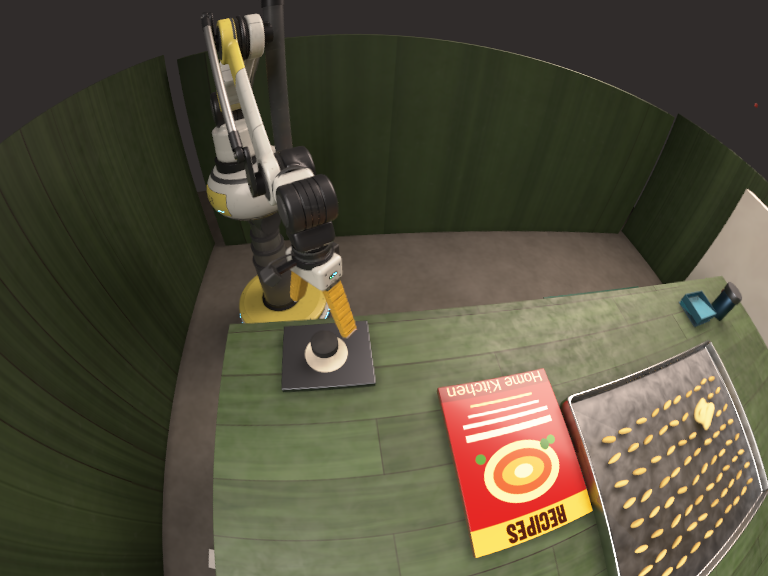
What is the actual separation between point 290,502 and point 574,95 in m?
2.434

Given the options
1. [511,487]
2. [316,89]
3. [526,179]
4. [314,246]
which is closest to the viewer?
[314,246]

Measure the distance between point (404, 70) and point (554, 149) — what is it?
118.7cm

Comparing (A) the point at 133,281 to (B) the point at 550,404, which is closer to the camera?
(B) the point at 550,404

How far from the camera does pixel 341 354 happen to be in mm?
742

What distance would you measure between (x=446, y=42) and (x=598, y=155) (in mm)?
1473

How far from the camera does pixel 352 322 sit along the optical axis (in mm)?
573

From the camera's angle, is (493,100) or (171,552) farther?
(493,100)

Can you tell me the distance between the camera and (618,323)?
2.844 feet

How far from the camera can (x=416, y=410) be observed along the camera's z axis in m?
0.676

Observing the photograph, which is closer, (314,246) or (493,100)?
(314,246)

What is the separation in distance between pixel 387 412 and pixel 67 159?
1.298 meters

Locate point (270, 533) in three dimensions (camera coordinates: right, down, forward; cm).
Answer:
(-22.7, 49.1, 46.6)

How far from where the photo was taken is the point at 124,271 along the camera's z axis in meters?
1.019

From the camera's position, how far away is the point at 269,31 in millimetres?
457

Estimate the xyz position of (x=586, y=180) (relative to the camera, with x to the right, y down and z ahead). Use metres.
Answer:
(1.618, -0.859, 2.055)

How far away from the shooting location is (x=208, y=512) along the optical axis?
0.981 meters

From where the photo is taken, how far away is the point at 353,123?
5.249ft

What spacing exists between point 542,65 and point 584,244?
160.0cm

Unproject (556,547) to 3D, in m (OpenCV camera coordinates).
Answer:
(0.375, 0.563, 0.444)

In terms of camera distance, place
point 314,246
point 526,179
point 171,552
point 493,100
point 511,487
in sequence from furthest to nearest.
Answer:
point 526,179
point 493,100
point 171,552
point 511,487
point 314,246

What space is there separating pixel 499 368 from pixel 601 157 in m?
2.174

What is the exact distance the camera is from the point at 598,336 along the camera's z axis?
32.67 inches
